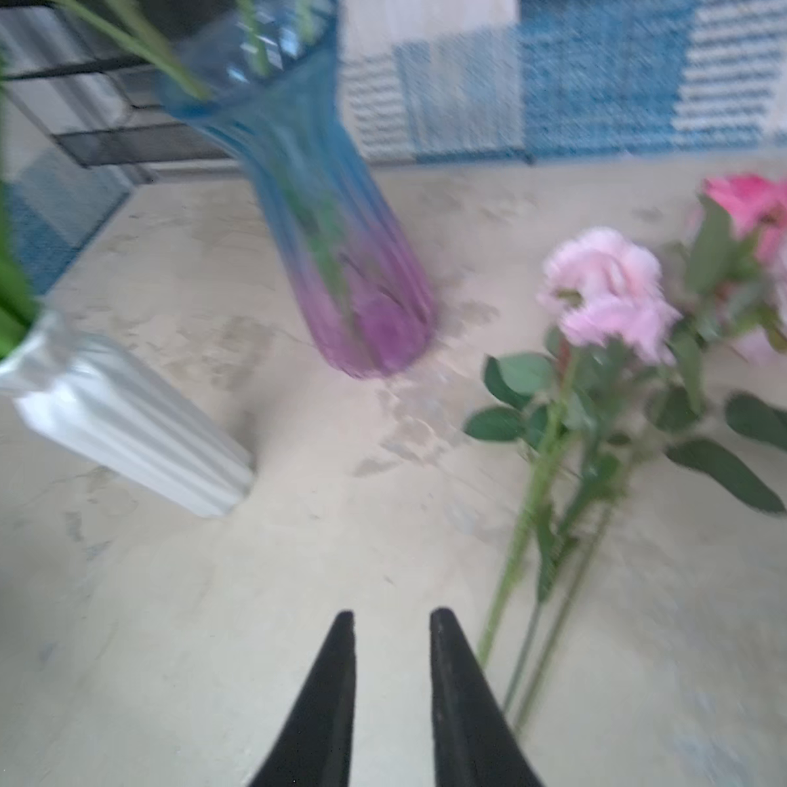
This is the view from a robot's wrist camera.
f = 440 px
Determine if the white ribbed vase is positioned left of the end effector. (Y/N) Y.
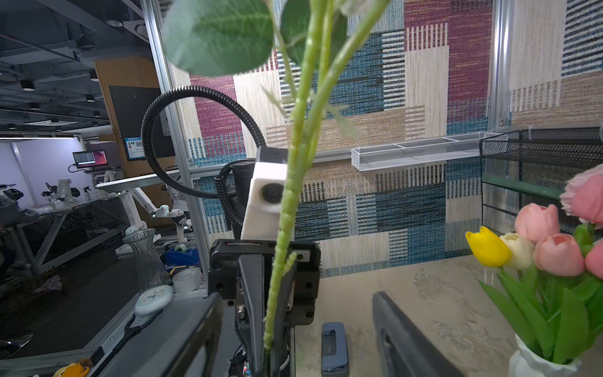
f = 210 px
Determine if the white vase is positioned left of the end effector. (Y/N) N.
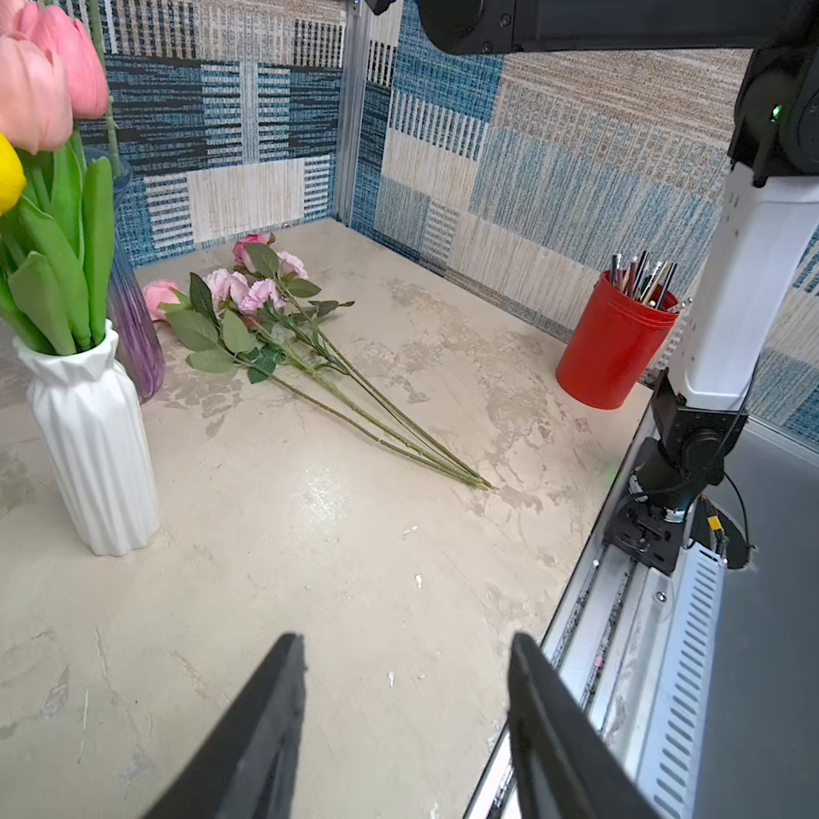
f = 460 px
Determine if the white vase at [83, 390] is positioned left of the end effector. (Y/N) Y.
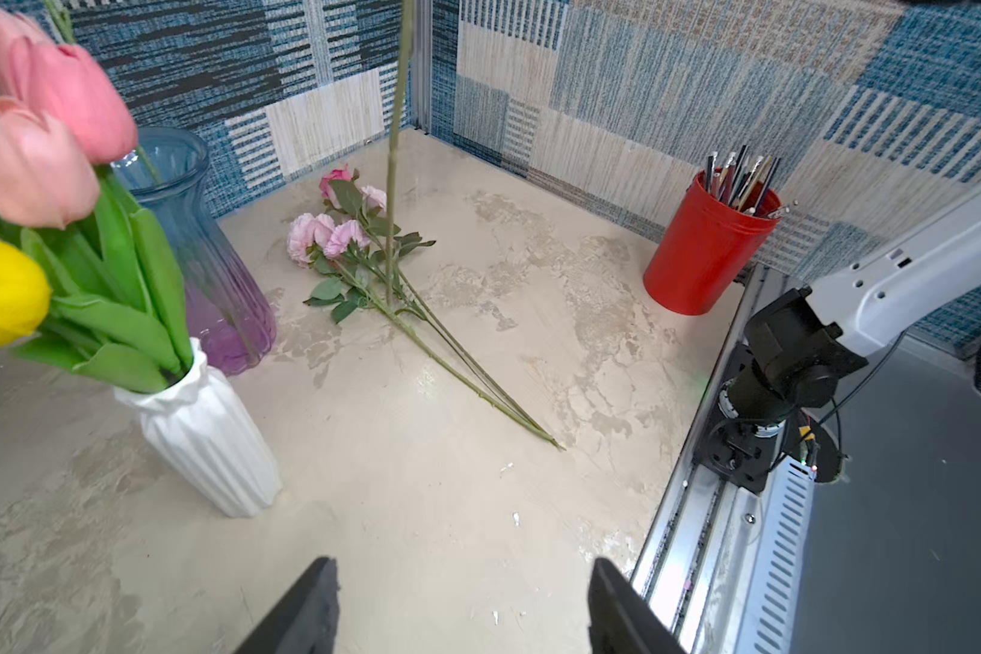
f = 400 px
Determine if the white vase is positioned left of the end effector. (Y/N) Y.
